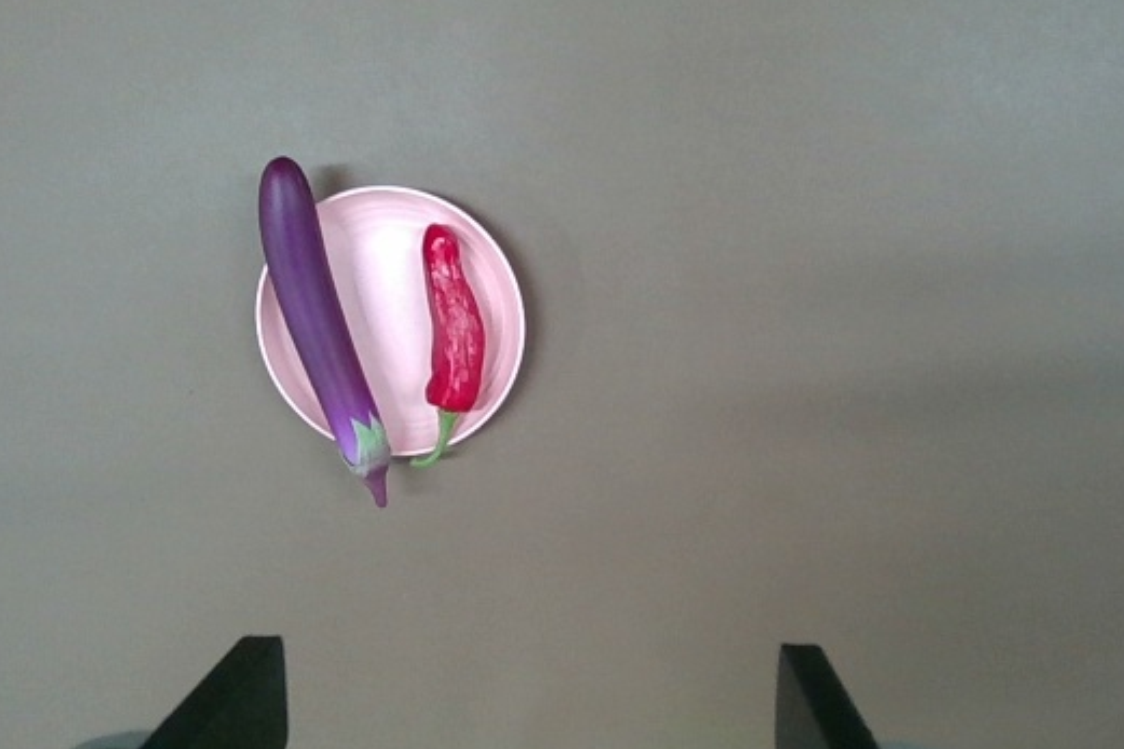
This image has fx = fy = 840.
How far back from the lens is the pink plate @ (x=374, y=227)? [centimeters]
Depth: 61.0cm.
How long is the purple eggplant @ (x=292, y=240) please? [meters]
close to 0.230m
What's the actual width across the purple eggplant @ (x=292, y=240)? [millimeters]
Around 36mm, I'd say.
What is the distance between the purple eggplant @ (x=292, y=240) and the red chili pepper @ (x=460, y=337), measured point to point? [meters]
It comes to 0.129m.
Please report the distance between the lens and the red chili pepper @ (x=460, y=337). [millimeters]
Somewhere near 590mm.
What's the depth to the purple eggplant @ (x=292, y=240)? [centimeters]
About 55.2cm from the camera.
